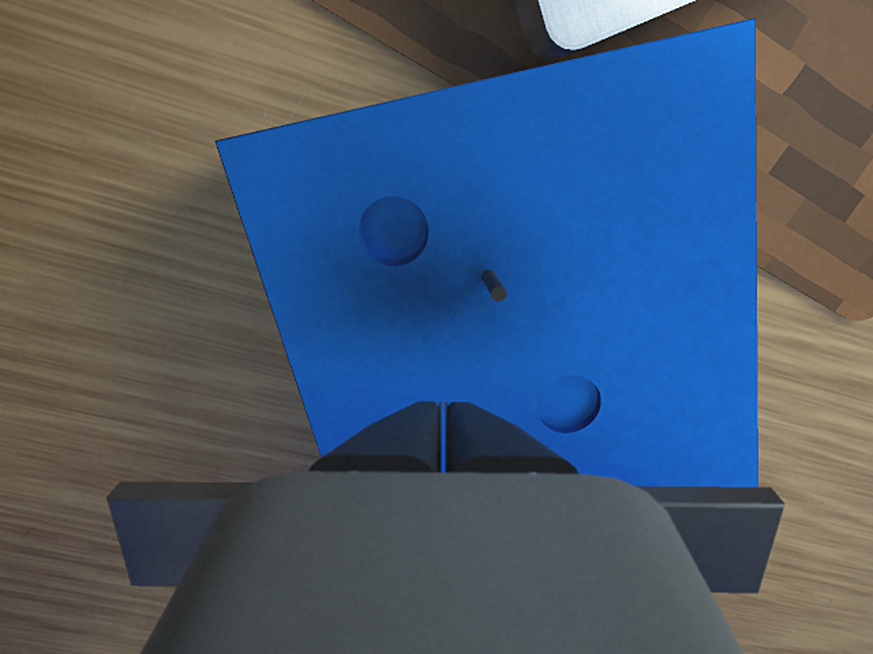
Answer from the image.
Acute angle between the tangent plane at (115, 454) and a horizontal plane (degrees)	0°
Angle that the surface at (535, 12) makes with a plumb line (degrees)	1°
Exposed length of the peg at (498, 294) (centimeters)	2.2 cm
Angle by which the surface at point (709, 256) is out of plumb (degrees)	90°
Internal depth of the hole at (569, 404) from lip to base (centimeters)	0.4 cm
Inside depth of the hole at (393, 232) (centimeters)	1.0 cm
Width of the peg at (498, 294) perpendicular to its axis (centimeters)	0.5 cm
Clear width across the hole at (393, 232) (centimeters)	2.4 cm
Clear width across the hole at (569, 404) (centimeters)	2.5 cm
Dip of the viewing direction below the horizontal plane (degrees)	70°
